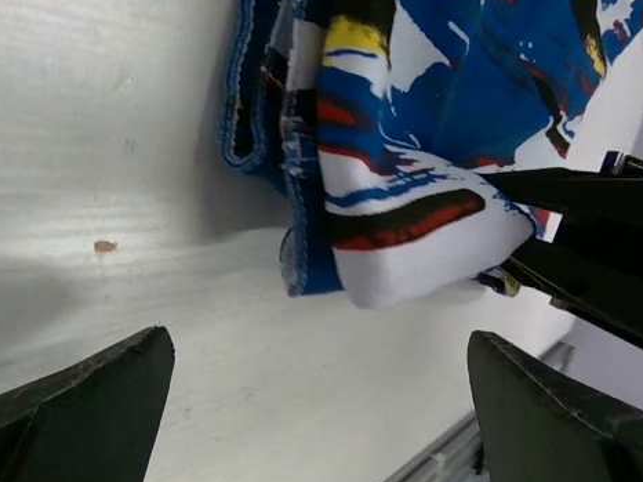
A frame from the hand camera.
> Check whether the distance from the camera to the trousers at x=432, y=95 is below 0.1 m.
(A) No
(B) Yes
(A) No
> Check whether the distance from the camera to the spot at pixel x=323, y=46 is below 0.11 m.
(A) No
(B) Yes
(A) No
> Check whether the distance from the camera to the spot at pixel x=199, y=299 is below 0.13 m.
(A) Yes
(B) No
(B) No
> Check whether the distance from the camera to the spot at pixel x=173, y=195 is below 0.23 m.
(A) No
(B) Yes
(B) Yes
